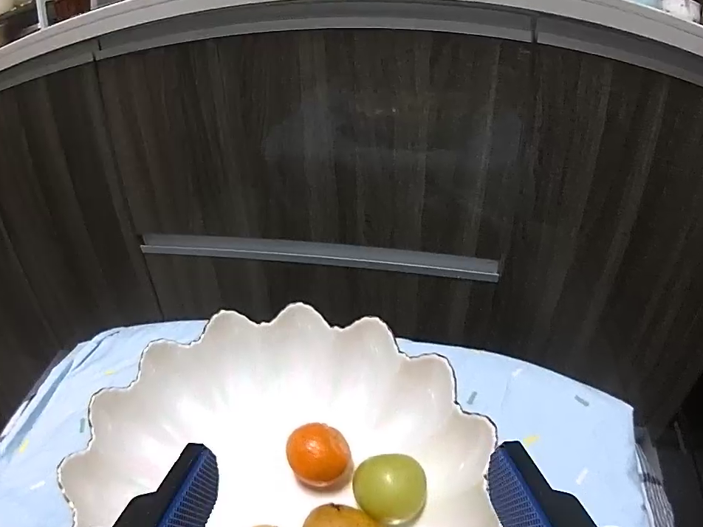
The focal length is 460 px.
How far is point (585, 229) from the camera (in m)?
0.550
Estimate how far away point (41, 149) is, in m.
0.608
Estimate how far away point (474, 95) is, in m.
0.470
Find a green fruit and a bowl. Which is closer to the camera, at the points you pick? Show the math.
Green fruit: at (388, 483), depth ≈ 26.8 cm
Bowl: at (236, 390), depth ≈ 35.8 cm
Compare the depths: 26.8 < 35.8
Closer: green fruit
